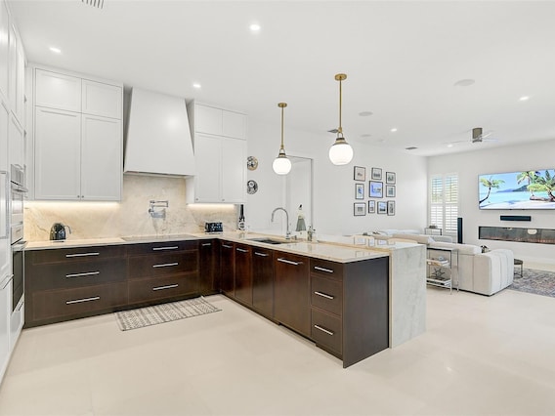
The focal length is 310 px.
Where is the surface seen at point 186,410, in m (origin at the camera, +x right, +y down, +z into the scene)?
(-0.60, 1.32, 2.02)

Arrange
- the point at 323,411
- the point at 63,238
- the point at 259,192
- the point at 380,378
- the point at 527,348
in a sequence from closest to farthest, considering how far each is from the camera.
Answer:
the point at 323,411
the point at 380,378
the point at 527,348
the point at 63,238
the point at 259,192

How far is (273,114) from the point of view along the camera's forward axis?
543 centimetres

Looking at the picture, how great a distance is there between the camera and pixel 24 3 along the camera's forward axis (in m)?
2.54

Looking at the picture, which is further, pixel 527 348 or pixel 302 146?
pixel 302 146

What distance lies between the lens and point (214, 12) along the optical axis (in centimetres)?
262

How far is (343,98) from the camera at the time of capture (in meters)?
4.62

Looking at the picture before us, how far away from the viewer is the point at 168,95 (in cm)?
449

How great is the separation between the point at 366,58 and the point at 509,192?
6.84 meters

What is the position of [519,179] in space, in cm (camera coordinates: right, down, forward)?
(607, -72, 773)

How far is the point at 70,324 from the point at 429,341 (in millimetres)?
3826

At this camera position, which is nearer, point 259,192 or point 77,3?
point 77,3

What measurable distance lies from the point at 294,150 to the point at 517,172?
232 inches

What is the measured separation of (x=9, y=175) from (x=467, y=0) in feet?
12.5

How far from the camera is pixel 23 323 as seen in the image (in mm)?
3248

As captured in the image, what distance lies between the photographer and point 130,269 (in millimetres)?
3867

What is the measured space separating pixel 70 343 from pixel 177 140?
2802 millimetres

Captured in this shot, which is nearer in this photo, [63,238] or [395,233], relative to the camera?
[63,238]

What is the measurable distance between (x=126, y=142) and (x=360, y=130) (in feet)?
14.6

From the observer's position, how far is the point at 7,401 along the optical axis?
209cm

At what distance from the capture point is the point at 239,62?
3.50 m

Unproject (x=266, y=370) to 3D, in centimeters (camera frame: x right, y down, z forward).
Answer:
(-9, 132, 250)

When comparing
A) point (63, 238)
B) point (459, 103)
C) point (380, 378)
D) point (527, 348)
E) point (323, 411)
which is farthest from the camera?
point (459, 103)
